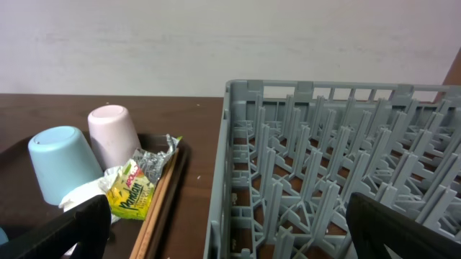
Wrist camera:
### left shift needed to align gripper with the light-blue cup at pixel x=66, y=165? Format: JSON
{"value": true}

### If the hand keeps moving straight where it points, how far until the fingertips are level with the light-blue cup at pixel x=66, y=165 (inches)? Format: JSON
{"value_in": 6.4}

